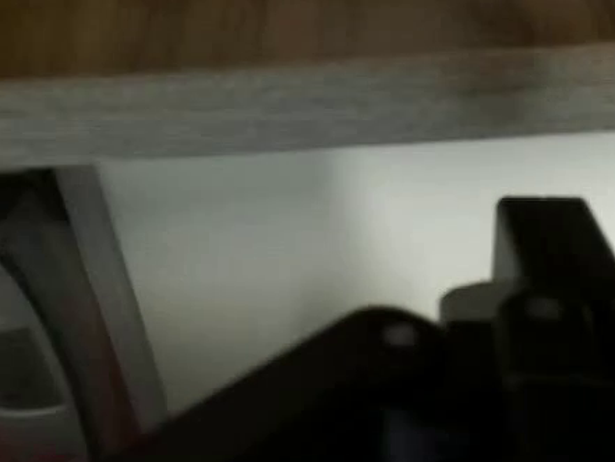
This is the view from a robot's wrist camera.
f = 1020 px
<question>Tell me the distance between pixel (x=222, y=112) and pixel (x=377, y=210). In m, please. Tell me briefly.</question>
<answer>About 0.166 m apart.</answer>
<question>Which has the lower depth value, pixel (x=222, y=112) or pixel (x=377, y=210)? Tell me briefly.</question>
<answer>Closer: pixel (x=222, y=112)</answer>
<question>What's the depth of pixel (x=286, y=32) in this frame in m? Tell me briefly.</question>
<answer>Roughly 0.176 m from the viewpoint.</answer>
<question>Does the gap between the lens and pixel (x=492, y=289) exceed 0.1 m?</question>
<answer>yes</answer>
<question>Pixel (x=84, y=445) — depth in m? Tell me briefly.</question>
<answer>Approximately 0.369 m.</answer>
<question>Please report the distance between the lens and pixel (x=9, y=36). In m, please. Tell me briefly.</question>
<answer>The camera is 0.180 m from pixel (x=9, y=36).</answer>
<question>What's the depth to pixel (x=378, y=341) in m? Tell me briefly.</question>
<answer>Estimated at 0.119 m.</answer>
